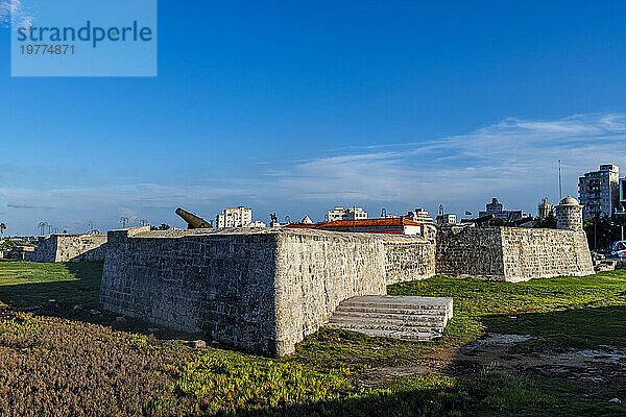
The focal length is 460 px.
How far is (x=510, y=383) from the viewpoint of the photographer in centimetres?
787

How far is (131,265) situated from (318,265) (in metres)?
6.12

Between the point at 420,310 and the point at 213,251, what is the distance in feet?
19.2

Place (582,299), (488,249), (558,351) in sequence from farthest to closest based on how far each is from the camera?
(488,249)
(582,299)
(558,351)

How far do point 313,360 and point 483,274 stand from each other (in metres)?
16.7

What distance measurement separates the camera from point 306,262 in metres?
11.4

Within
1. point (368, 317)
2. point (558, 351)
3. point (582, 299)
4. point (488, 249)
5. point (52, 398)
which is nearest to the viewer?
point (52, 398)

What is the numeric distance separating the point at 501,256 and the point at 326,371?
17.5 metres

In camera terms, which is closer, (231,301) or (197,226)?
(231,301)

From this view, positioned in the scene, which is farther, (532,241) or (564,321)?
(532,241)

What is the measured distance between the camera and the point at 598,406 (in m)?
6.75

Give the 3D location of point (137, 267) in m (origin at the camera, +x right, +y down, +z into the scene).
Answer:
(-5.32, 1.78, 14.05)

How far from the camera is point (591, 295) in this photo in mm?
18797

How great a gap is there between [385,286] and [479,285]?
5.95 metres

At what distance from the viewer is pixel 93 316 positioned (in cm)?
1345

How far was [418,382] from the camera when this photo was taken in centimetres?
792

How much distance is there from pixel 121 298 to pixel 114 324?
2258 mm

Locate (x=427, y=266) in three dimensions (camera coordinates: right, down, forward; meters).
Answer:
(5.84, 2.96, 23.75)

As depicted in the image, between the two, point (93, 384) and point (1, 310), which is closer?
point (93, 384)

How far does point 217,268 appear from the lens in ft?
36.3

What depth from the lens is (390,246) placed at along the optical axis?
2067 centimetres

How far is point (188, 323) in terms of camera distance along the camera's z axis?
11.6 m

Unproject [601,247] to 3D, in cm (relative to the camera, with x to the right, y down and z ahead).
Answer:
(4155, 564, 6688)
